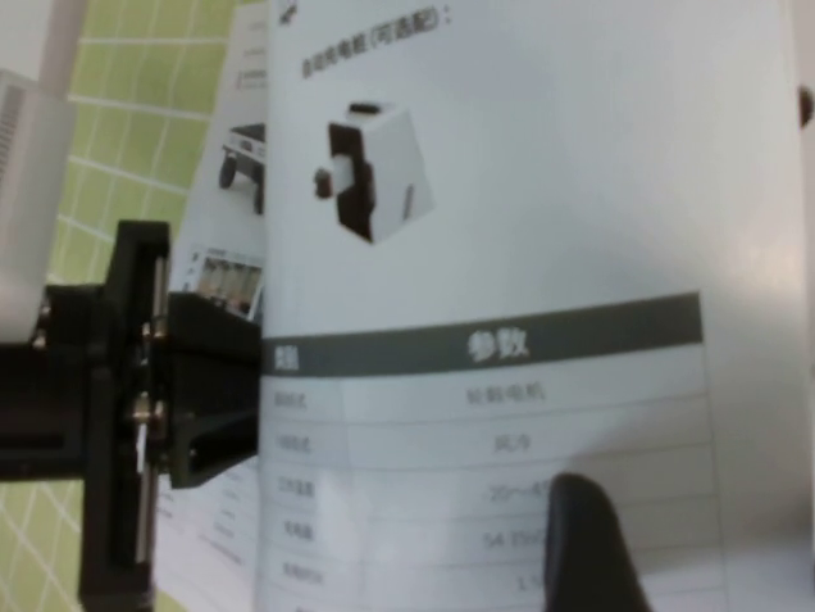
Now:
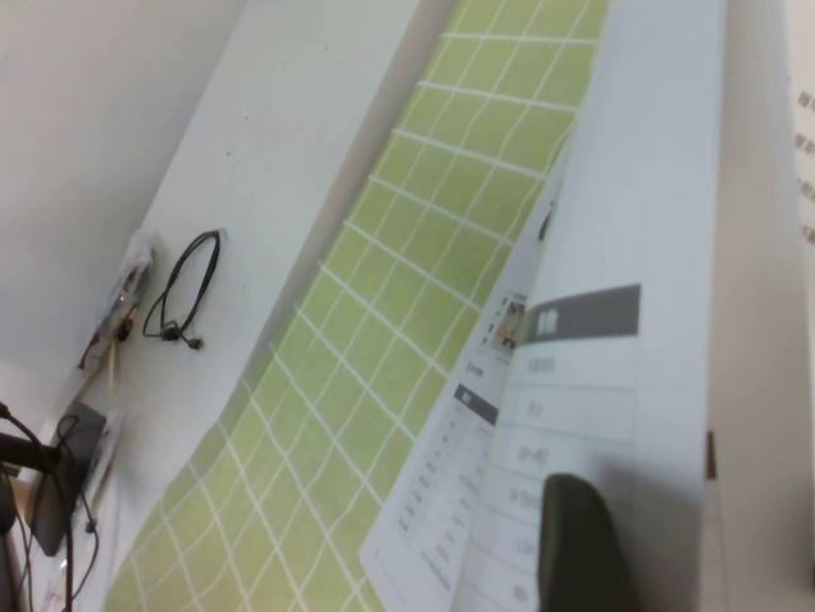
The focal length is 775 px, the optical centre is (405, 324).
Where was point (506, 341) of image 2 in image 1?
[215, 299]
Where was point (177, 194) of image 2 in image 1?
out of view
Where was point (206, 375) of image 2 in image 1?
out of view
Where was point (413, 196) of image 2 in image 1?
[101, 165]
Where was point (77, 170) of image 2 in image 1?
out of view
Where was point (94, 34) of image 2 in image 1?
out of view
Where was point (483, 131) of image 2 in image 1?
[153, 79]
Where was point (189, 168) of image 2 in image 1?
out of view
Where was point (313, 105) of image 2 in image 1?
out of view
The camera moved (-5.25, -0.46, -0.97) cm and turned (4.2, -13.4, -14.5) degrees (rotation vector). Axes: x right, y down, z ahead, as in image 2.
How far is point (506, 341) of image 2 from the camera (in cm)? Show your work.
In image 1: (215, 299)
Lens distortion: small
Without the rotation = (215, 299) rotated by (-4.2, 13.4, 14.5) degrees = (403, 332)
Parallax in x = 403 - 506 = -103 px
Pixels from centre = 403 - 405 = -2 px
Depth = (focal length × move right - pixels from centre × move ahead) / parallax = (775 × (-5.25) - (-2) × (-0.97)) / (-103) = (-4068.75 - 1.94) / (-103) = -4070.69 / (-103) = 39.5 cm
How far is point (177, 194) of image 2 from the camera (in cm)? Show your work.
In image 1: out of view, so can't triangulate
Depth ≈ 105.1 cm
